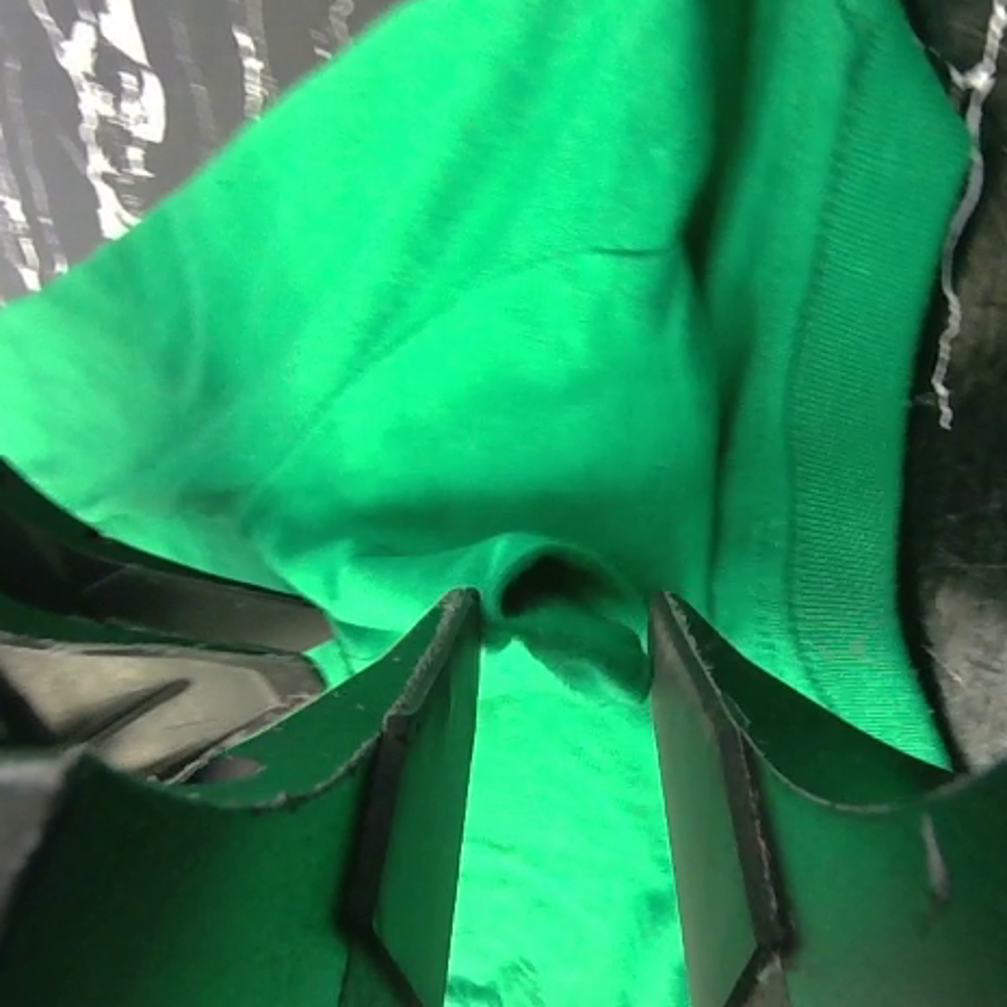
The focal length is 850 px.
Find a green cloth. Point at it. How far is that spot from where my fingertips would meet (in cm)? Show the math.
Where the fingertips would meet: pixel (561, 607), depth ≈ 14.9 cm
Green cloth: pixel (559, 282), depth ≈ 15.6 cm
Forward = object depth − fingertip depth = 15.6 − 14.9 = 0.7 cm
Right of the fingertips ≈ 0.0 cm
Down from the fingertips ≈ -5.9 cm
Distance = √(forward² + right² + down²) = √(0.7² + 0.0² + (-5.9)²) = 5.9 cm
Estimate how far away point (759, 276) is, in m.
0.135
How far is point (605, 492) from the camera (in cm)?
17.2
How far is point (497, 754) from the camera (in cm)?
24.3
